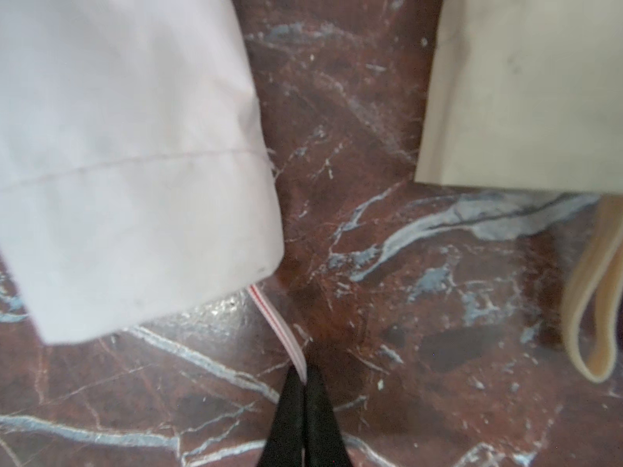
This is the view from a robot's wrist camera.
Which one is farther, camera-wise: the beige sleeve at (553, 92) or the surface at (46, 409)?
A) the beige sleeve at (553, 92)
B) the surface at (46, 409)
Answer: B
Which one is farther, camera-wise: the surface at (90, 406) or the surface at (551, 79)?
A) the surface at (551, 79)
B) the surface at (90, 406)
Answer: B
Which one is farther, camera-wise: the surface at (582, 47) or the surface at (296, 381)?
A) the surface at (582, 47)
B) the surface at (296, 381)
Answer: B
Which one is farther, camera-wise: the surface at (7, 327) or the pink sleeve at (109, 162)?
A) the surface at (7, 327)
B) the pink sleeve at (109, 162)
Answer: A
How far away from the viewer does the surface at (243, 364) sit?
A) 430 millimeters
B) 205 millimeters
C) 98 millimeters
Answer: C
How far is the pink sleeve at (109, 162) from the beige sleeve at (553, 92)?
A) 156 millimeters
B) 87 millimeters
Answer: B
